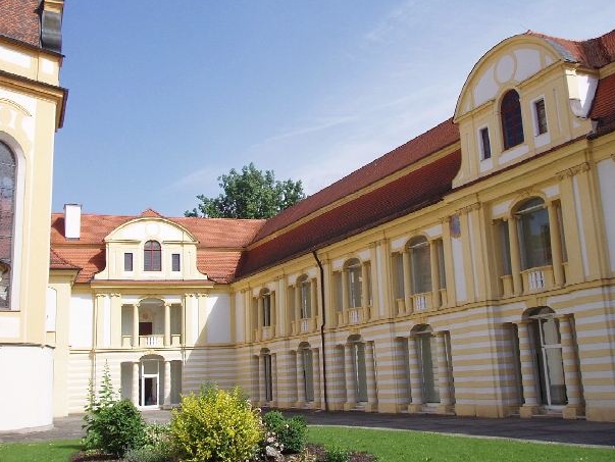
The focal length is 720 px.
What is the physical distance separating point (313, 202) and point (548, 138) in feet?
71.3

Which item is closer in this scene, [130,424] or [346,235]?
[130,424]

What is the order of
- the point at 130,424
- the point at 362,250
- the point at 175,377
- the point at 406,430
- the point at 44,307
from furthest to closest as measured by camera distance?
the point at 175,377, the point at 362,250, the point at 44,307, the point at 406,430, the point at 130,424

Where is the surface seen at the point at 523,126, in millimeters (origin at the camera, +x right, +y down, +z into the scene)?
(7541, -3628, 25137)

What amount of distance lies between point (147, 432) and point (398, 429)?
8.16m

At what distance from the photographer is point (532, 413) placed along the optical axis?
78.1ft

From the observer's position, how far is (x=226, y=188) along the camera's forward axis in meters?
69.1

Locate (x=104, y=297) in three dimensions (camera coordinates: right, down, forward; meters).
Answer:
(-12.63, 4.13, 45.39)

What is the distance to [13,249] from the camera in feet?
91.4

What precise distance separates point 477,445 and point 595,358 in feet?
25.5

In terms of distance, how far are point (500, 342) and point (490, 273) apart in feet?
8.05

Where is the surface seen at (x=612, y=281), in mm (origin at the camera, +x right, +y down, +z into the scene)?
(9057, 1515, 21348)

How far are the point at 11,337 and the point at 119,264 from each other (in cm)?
1983

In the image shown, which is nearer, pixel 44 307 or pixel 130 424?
pixel 130 424

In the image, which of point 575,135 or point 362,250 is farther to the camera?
point 362,250

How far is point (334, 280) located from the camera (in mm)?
36695

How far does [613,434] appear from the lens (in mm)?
17067

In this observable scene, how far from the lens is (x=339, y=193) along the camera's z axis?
40288 mm

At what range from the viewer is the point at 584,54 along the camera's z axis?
2460cm

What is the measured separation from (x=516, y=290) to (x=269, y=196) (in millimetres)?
44154

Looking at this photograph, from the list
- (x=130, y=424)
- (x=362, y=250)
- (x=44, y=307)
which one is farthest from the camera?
(x=362, y=250)

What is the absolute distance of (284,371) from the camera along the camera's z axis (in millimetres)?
41212

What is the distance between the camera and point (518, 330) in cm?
2494
